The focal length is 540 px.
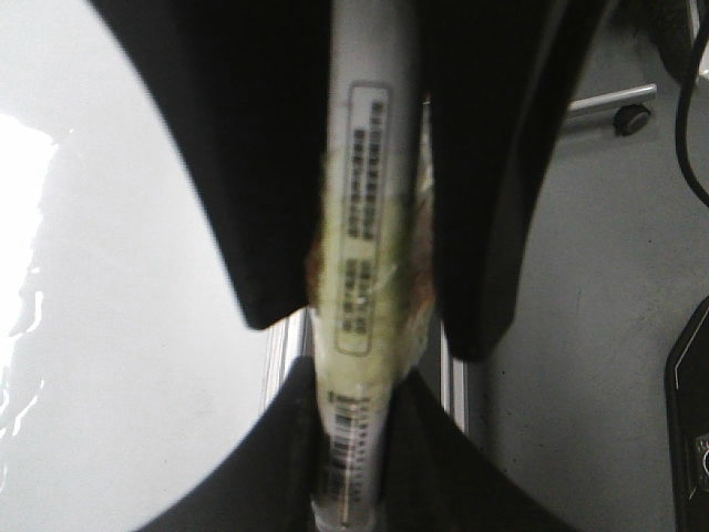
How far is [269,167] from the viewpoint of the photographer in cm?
8.0

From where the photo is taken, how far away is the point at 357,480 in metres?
0.099

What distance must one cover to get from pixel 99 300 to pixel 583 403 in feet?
3.033

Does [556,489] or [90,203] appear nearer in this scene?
[90,203]

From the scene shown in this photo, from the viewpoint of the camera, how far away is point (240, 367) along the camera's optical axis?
0.302 meters

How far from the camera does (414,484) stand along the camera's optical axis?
0.076 metres

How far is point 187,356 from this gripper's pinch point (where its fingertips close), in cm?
20.6

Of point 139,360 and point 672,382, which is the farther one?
point 672,382

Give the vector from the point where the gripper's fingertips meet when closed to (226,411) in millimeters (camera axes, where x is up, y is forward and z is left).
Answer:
(-57, 177, 68)

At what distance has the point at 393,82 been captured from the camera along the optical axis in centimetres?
7.4

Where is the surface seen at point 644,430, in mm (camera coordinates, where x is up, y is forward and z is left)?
(-317, 937, -491)

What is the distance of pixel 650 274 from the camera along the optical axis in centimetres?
102.3

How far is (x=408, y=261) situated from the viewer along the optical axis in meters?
0.087

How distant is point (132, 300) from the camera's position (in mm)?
303

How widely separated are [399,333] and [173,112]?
0.162 ft

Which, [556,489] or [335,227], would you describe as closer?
[335,227]

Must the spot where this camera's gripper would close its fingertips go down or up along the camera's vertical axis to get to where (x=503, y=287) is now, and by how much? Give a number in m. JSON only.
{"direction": "up", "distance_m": 0.026}

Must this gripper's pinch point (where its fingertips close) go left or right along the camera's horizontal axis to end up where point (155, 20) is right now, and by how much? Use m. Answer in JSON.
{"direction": "left", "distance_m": 0.024}

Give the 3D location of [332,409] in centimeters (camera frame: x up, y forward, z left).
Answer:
(-2.9, 9.5, 0.4)

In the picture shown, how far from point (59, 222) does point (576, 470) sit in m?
0.949

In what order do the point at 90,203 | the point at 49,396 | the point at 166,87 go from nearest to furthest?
the point at 166,87 < the point at 49,396 < the point at 90,203

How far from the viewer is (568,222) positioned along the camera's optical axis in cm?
112.5

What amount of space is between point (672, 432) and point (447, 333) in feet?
3.246

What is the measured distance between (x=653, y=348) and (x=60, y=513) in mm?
978

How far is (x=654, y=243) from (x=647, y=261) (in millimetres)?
38

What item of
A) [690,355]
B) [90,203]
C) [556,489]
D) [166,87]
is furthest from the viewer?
[556,489]

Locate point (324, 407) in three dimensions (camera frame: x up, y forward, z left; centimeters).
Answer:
(-2.8, 9.5, 0.5)
